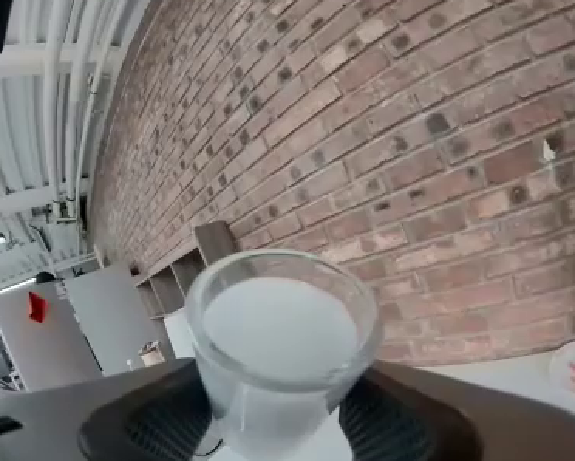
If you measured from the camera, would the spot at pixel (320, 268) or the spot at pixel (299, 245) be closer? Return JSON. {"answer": "spot at pixel (320, 268)"}
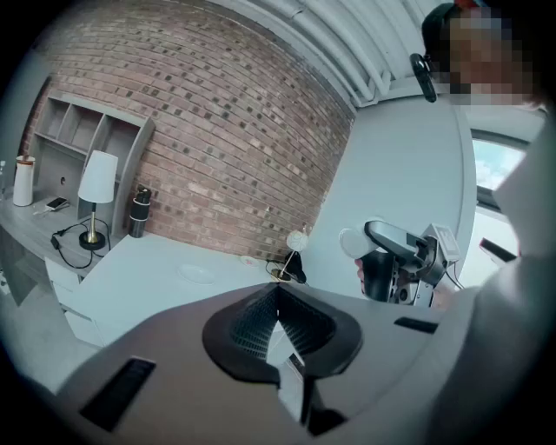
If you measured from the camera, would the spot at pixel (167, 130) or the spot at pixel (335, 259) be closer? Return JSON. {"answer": "spot at pixel (167, 130)"}
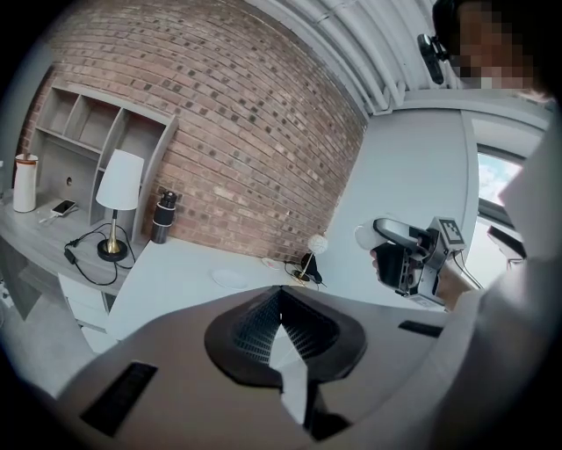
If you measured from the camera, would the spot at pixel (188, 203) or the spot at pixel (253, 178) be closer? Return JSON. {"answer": "spot at pixel (188, 203)"}
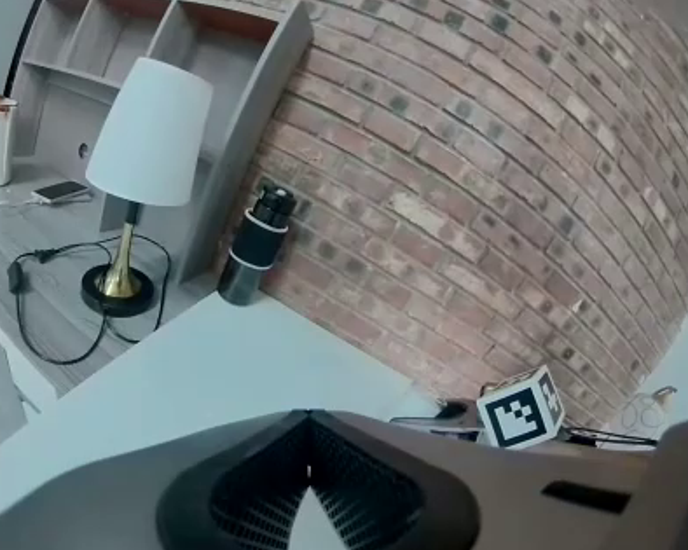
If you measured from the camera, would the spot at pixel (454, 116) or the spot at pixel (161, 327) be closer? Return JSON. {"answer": "spot at pixel (161, 327)"}
